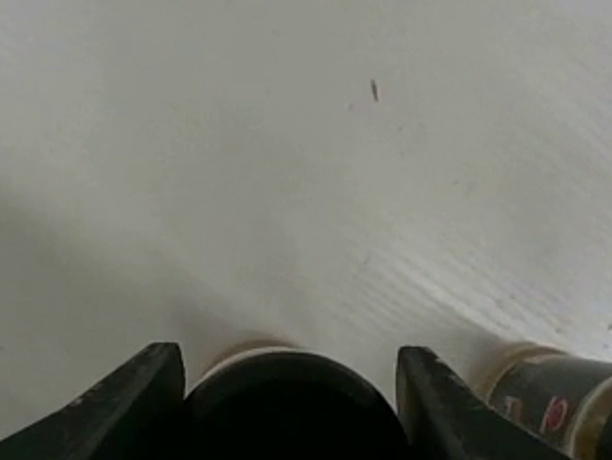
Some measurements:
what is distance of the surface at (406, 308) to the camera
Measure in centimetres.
23.3
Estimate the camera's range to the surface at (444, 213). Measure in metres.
0.237
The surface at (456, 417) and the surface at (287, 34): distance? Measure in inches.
6.2
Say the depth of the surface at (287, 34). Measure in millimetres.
237
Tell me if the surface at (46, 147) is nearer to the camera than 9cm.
No.
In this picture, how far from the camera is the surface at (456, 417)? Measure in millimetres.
104
